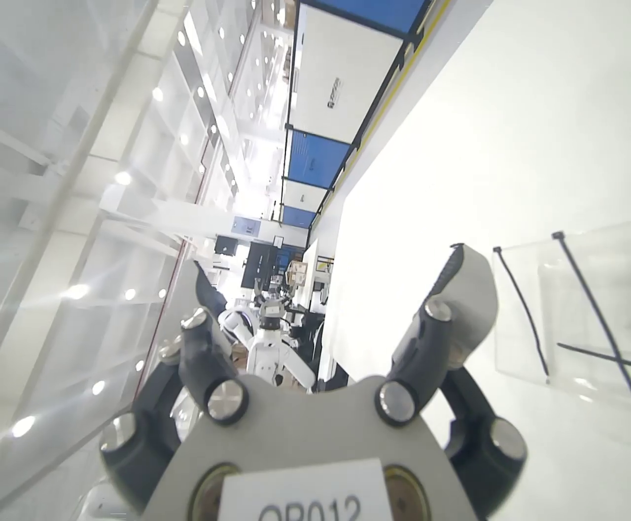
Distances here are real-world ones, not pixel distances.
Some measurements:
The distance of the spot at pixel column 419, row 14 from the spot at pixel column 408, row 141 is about 2.2 m.
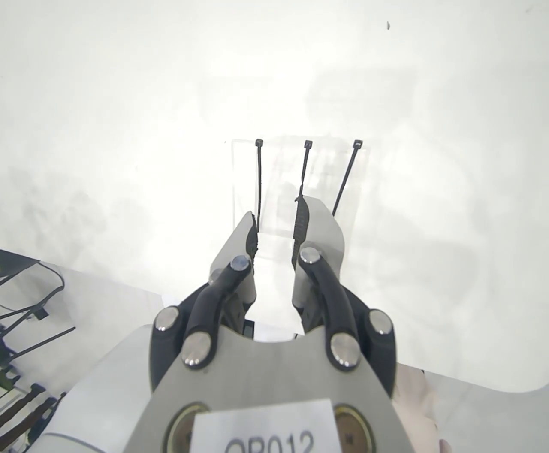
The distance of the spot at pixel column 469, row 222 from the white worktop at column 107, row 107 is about 0.4 m.
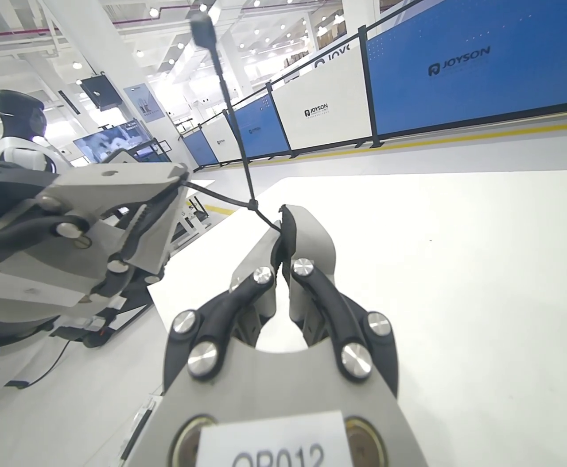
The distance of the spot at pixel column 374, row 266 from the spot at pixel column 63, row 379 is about 2.2 m.
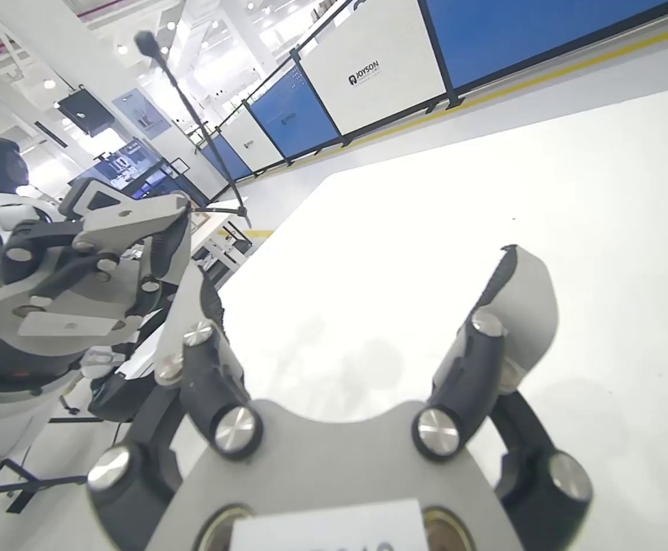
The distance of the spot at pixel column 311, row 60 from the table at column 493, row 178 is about 3.0 m.
